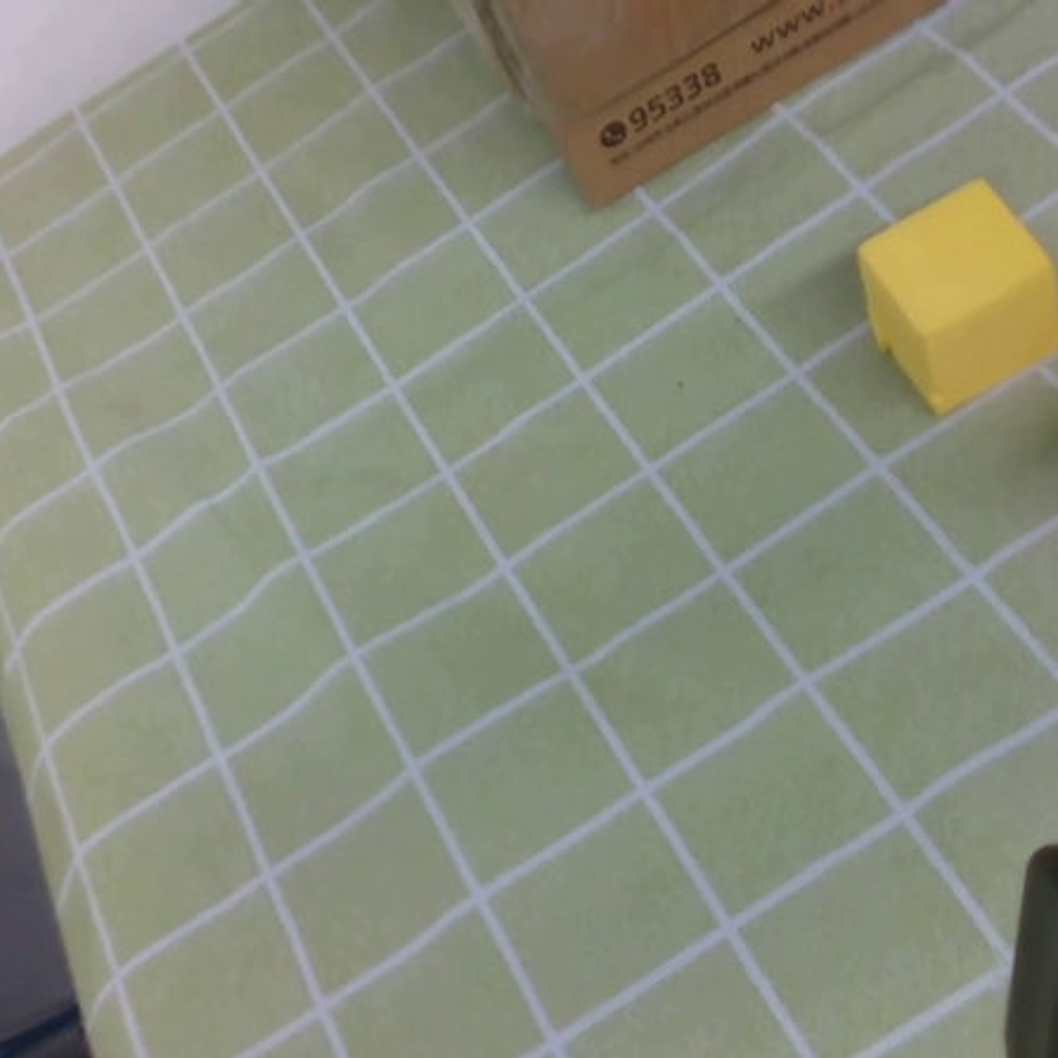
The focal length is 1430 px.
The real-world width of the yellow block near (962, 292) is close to 5 centimeters.
